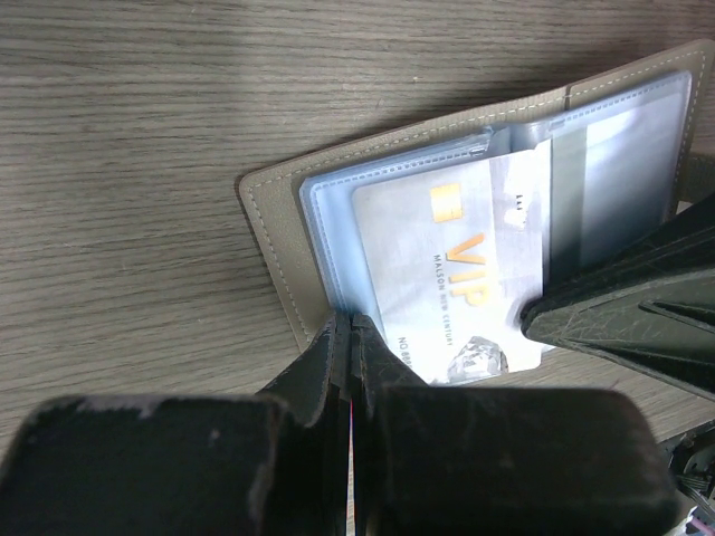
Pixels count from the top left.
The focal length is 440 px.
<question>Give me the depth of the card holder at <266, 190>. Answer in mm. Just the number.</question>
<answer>128</answer>
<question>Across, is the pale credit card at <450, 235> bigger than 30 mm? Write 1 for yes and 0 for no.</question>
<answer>1</answer>
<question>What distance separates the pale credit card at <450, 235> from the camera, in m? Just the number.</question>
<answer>0.132</answer>
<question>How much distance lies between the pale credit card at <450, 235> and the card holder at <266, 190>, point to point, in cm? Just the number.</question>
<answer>5.6</answer>
